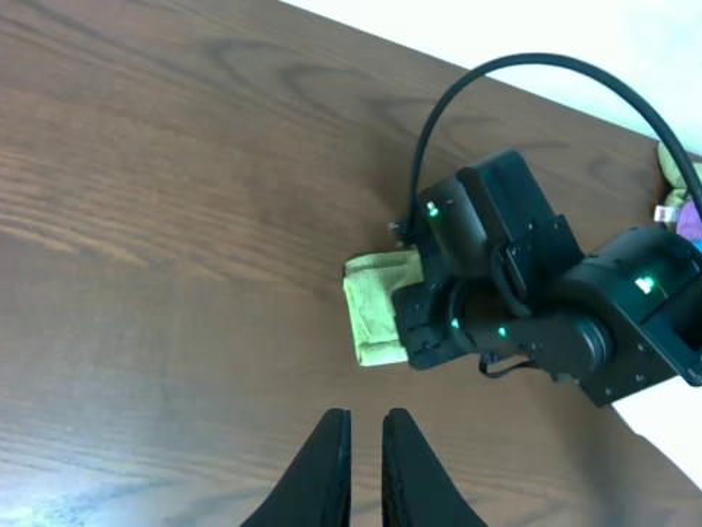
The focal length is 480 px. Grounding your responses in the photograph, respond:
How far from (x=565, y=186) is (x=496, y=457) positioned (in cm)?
37.3

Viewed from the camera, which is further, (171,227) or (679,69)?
(679,69)

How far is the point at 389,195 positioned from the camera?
0.554 m

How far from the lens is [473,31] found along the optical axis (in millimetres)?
602

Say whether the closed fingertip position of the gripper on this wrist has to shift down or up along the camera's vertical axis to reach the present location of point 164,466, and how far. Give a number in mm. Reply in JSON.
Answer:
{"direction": "down", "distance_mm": 141}

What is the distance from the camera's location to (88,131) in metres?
0.464

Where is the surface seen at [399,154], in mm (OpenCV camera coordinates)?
(59, -132, 573)

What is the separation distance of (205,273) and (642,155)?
2.194 feet

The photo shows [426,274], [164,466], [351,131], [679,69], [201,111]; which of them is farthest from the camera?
[679,69]

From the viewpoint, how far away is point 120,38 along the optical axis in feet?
1.634

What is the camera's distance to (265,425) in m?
0.445

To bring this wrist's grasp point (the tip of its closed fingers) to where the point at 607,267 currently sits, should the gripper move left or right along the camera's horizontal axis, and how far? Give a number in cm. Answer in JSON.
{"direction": "right", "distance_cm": 12.1}

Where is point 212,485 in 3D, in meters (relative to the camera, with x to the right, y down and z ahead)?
(-0.122, 0.195, 0.419)

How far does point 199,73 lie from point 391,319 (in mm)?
334

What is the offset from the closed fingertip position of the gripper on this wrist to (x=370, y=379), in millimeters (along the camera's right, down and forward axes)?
(19, 86, 394)

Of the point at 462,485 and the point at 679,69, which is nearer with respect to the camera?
the point at 462,485

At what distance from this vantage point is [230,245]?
480 mm

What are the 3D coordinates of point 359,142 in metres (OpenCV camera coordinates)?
(0.010, -0.142, 0.559)

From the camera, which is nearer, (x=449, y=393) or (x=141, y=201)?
(x=141, y=201)

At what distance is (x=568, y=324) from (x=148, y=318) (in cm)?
36.1

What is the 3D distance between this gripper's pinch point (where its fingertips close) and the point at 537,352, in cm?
17.9

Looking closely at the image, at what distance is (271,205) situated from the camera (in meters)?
0.504

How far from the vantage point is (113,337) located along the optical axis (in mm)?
425

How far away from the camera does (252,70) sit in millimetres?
539

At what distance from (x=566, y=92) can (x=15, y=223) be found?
693 millimetres

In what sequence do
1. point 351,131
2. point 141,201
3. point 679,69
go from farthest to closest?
1. point 679,69
2. point 351,131
3. point 141,201

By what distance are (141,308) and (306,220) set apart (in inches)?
7.25
